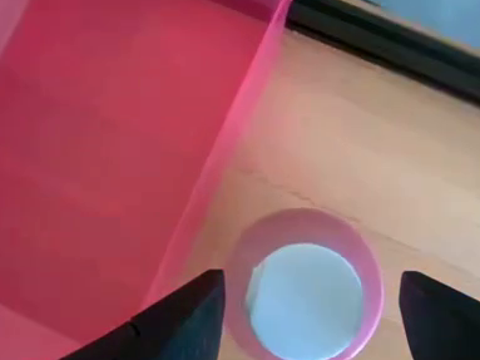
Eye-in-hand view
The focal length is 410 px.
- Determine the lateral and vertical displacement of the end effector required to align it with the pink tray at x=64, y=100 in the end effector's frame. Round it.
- 6 inches left and 1 inch up should do it.
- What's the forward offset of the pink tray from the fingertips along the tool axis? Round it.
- About 7 inches along the axis.
